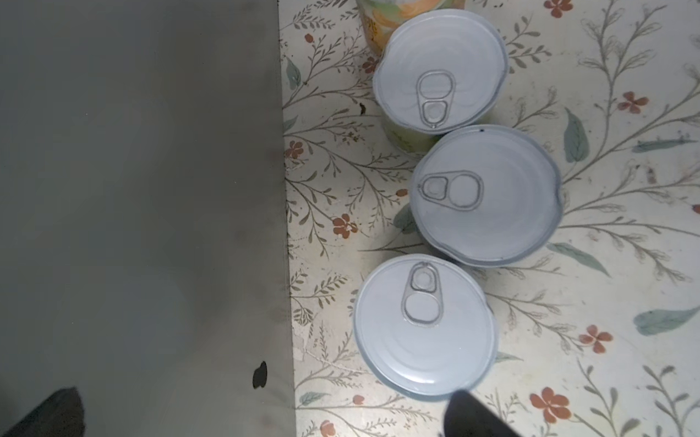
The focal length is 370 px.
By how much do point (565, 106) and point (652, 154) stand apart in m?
0.053

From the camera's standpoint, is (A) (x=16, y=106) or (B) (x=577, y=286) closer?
(A) (x=16, y=106)

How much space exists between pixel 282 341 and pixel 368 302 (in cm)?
8.6

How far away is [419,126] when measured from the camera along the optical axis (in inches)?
9.48

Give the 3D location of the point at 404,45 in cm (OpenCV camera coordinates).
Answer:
(3.2, -10.4, 24.6)

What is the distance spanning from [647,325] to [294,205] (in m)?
0.230

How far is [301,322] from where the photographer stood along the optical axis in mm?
299

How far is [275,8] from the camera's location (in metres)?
0.328

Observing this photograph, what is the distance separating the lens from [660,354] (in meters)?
0.263

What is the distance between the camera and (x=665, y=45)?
0.282 meters

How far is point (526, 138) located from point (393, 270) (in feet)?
0.324

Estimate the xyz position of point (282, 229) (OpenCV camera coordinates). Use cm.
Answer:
(-5.7, 0.8, 29.7)

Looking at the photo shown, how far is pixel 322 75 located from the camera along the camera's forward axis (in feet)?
1.052

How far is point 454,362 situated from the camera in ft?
0.727

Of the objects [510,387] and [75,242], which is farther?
[510,387]

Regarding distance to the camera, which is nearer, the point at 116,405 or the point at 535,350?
the point at 116,405

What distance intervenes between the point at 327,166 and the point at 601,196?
0.179 meters

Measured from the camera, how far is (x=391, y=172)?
301 mm

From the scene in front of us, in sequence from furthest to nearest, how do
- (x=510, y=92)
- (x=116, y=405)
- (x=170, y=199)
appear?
(x=510, y=92) → (x=170, y=199) → (x=116, y=405)

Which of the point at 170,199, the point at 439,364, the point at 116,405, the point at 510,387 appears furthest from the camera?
the point at 510,387

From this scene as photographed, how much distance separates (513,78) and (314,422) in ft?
0.909

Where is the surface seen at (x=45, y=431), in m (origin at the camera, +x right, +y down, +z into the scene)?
(-0.064, 0.043, 0.068)

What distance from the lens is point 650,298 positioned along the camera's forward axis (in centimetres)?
26.7
